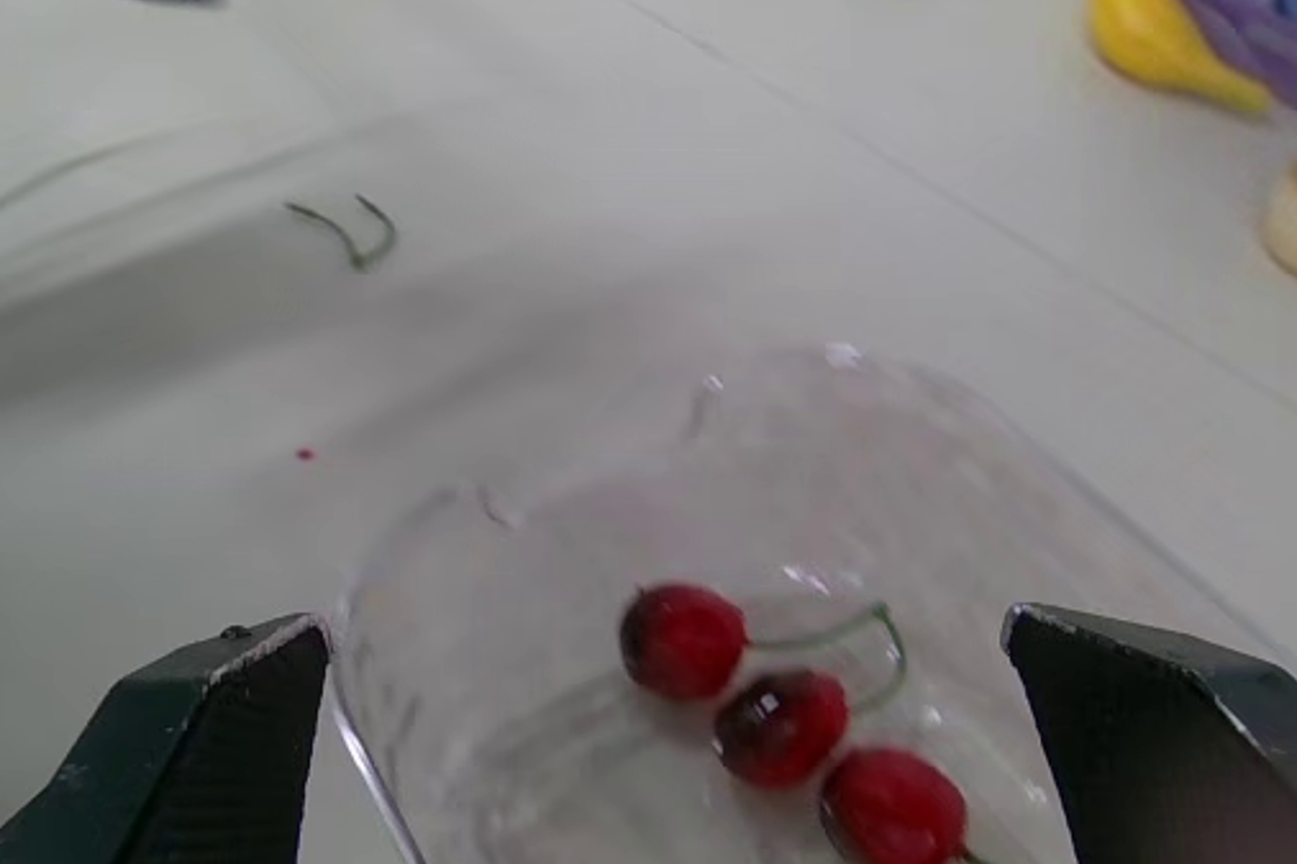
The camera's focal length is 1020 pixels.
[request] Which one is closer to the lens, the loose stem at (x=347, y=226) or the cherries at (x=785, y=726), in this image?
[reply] cherries
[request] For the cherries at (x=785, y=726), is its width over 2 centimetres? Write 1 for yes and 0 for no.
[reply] 1
